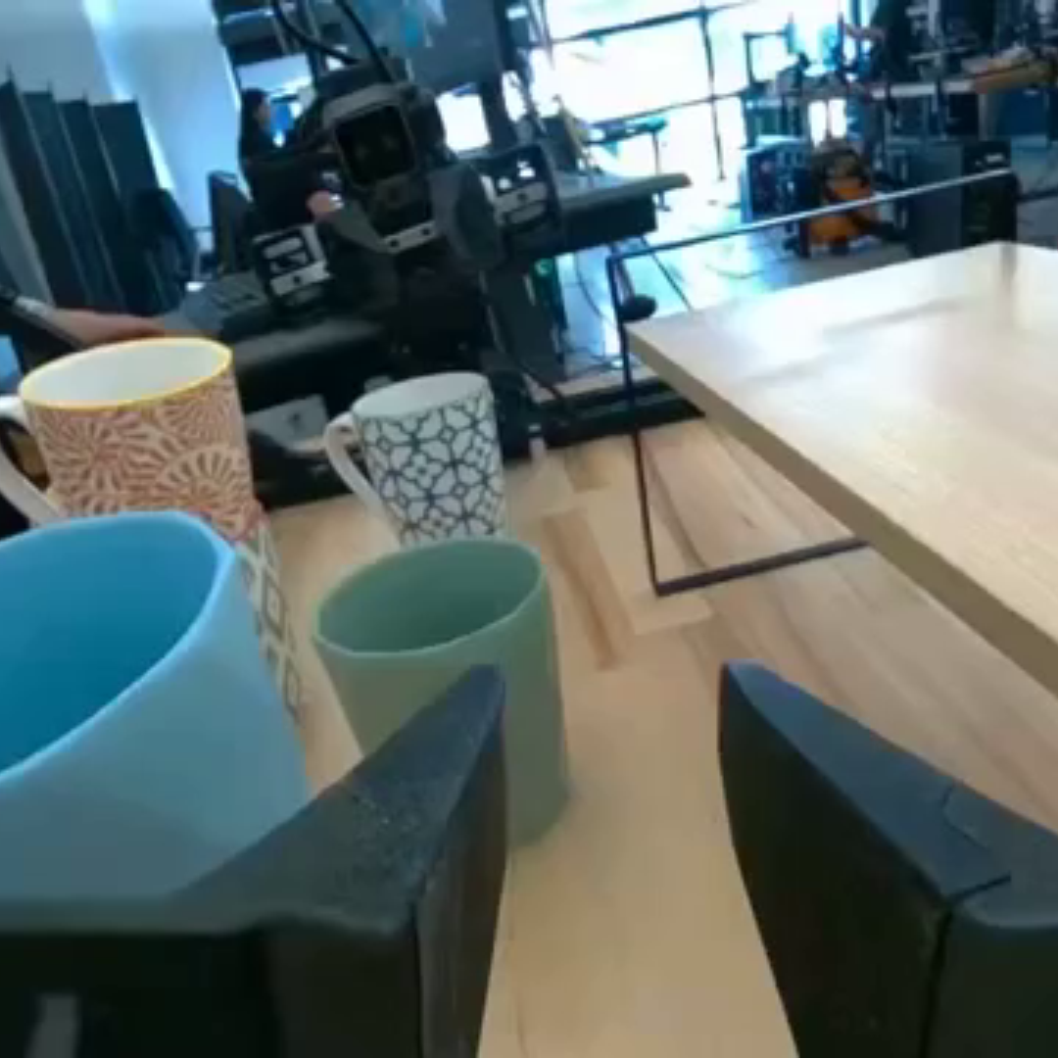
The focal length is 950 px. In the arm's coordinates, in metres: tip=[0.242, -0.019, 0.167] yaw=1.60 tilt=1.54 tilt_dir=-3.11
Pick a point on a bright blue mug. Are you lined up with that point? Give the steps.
Bright blue mug: pixel (66, 636)
Spot straight below the gripper: (662, 944)
Offset right in the picture ≈ -0.112 m
Offset up in the picture ≈ 0.080 m
Picture right, in the arm's axes = (cos(yaw), sin(yaw)) = (cos(1.60), sin(1.60)) = (-0.029, 1.000)
Picture up, in the arm's axes = (-sin(yaw), cos(yaw)) = (-1.000, -0.029)
Move = offset right × picture right + offset up × picture up = -0.112 × (-0.029, 1.000) + 0.080 × (-1.000, -0.029) = (-0.077, -0.114) m
Goal = tip + move = (0.242, -0.019) + (-0.077, -0.114) = (0.165, -0.133) m
Distance to move = √((-0.077)² + (-0.114)²) = 0.138 m
Lined up (within 0.02 m)? 0.138 ≥ 0.02, so no
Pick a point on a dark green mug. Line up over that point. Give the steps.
Dark green mug: pixel (439, 612)
Spot straight below the gripper: (662, 944)
Offset right in the picture ≈ -0.070 m
Offset up in the picture ≈ 0.261 m
Picture right, in the arm's axes = (cos(yaw), sin(yaw)) = (cos(1.60), sin(1.60)) = (-0.029, 1.000)
Picture up, in the arm's axes = (-sin(yaw), cos(yaw)) = (-1.000, -0.029)
Move = offset right × picture right + offset up × picture up = -0.070 × (-0.029, 1.000) + 0.261 × (-1.000, -0.029) = (-0.259, -0.078) m
Goal = tip + move = (0.242, -0.019) + (-0.259, -0.078) = (-0.017, -0.097) m
Distance to move = √((-0.259)² + (-0.078)²) = 0.270 m
Lined up already (within 0.02 m)? 0.270 ≥ 0.02, so no
